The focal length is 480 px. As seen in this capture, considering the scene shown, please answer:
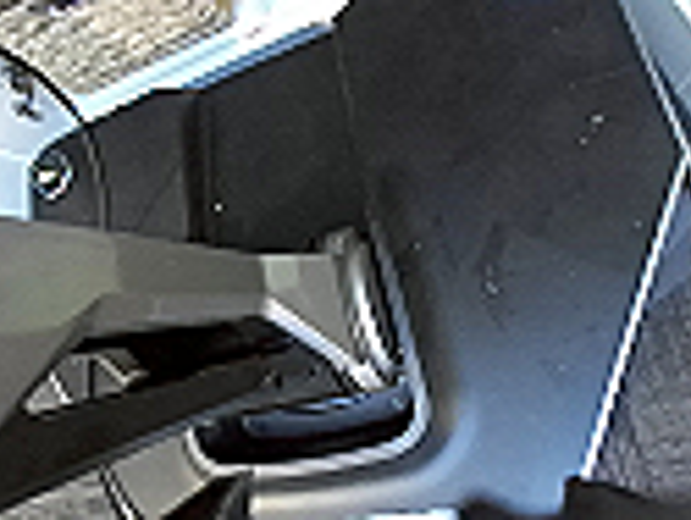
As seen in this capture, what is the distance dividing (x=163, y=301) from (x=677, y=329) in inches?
24.99

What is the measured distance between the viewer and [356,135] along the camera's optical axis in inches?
17.60

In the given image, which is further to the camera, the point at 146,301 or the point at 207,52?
the point at 207,52

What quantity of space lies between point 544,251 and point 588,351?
7.8 centimetres

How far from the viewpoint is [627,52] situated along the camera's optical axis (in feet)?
1.250

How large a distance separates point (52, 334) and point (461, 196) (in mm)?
335

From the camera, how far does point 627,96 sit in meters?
0.376

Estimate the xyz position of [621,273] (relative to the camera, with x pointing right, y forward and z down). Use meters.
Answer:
(0.199, 0.355, 0.010)

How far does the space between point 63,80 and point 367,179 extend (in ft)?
1.890

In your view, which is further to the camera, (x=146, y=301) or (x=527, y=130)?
(x=527, y=130)

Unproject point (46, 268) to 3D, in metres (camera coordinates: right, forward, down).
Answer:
(-0.083, 0.130, 0.002)

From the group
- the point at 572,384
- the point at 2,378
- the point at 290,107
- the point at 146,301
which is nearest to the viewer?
the point at 2,378

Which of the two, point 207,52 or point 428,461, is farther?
point 207,52

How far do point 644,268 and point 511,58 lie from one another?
19.9cm

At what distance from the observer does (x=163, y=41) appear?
27.70 inches

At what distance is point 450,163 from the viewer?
0.412m

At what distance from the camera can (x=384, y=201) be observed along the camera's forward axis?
424 millimetres

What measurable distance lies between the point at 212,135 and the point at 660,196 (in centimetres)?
43.5

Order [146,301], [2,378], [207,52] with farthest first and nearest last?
[207,52], [146,301], [2,378]

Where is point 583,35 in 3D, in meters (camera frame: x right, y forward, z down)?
(0.190, 0.394, -0.179)

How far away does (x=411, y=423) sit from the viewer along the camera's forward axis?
359 millimetres

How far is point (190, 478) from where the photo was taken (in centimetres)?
43.1

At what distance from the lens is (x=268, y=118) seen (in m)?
0.525
